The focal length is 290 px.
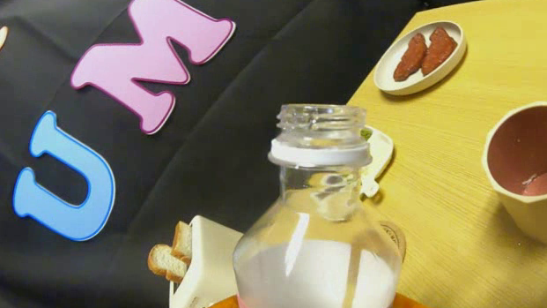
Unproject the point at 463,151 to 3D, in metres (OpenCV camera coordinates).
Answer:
(0.228, -0.008, 0.297)

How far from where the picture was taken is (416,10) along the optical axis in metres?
0.771

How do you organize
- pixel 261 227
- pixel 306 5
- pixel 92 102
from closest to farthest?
pixel 261 227, pixel 92 102, pixel 306 5

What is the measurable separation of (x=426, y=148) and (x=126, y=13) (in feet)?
2.453

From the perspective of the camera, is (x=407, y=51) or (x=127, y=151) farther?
(x=127, y=151)

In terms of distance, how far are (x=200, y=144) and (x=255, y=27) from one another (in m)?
0.352

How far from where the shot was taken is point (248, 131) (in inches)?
27.08

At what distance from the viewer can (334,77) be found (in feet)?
2.379

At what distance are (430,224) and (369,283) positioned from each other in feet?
0.822

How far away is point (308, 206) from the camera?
0.082 meters

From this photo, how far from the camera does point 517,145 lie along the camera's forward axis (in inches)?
6.52

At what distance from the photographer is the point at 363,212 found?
8.5 cm

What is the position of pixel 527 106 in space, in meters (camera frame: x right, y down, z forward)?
(0.176, -0.044, 0.142)

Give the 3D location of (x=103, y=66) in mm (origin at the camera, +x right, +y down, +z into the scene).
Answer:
(-419, -246, 581)

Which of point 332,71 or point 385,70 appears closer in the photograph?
point 385,70

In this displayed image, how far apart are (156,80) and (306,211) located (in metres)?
0.647

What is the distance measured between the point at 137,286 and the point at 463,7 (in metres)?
1.168

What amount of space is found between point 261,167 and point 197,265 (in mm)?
412

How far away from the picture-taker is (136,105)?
61.5cm

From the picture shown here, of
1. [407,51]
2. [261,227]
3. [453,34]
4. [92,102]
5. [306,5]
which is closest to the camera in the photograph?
[261,227]

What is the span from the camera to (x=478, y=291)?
17.5 centimetres

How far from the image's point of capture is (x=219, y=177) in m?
0.683

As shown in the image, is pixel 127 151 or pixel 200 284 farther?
pixel 127 151
